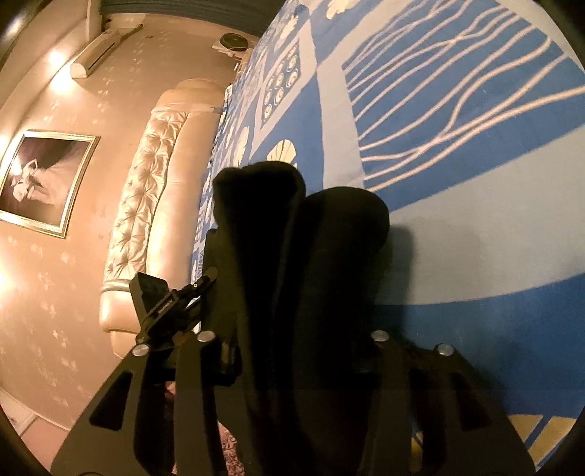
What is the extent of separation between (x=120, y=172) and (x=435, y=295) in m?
1.853

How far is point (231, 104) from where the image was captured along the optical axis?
1164 millimetres

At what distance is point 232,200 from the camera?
0.277 feet

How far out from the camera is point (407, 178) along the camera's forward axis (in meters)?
0.101

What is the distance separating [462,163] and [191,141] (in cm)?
148.2

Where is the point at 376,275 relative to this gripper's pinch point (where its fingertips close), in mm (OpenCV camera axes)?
(42, -17, -18)

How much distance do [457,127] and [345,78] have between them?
127 millimetres

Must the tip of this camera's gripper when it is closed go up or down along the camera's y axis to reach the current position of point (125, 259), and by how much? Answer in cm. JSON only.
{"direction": "down", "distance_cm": 8.1}

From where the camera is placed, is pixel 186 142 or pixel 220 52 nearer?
pixel 186 142

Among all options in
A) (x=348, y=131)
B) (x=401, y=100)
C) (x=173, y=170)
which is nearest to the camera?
(x=401, y=100)

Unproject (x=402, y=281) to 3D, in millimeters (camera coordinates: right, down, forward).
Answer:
(51, 21, 97)

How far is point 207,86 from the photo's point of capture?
137.9cm

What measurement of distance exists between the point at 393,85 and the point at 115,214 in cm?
170.2

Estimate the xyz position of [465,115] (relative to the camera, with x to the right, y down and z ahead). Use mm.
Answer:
(78, -55, 69)

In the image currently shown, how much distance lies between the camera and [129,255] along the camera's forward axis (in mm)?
998

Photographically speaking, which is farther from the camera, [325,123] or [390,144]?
[325,123]

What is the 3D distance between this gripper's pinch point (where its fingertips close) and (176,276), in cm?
110.4

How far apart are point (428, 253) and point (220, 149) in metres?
1.044

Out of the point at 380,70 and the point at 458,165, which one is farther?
the point at 380,70

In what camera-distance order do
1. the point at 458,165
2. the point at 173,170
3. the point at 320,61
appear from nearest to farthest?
1. the point at 458,165
2. the point at 320,61
3. the point at 173,170

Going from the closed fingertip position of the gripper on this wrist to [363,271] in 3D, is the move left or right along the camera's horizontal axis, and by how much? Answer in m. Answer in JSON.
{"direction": "right", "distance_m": 0.028}

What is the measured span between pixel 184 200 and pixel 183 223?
0.440 ft

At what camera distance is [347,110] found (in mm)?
153

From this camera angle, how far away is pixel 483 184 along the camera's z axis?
6.4 centimetres

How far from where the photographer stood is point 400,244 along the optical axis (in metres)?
0.101

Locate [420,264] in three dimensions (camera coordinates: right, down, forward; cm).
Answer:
(5.6, 1.2, 9.0)

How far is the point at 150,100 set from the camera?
1.397 metres
